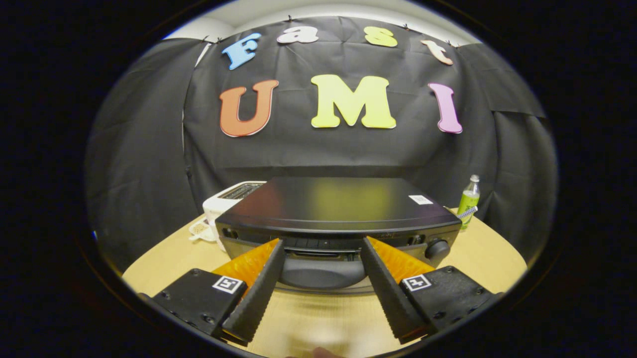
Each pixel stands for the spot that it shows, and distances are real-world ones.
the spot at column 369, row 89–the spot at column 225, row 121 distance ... 0.678 meters
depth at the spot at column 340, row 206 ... 0.208 meters
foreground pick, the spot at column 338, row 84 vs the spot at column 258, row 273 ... The spot at column 258, row 273
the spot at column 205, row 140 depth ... 0.619 meters
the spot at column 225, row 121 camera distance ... 0.614 meters
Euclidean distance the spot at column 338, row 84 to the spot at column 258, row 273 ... 0.765 meters
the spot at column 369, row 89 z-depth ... 0.577 meters
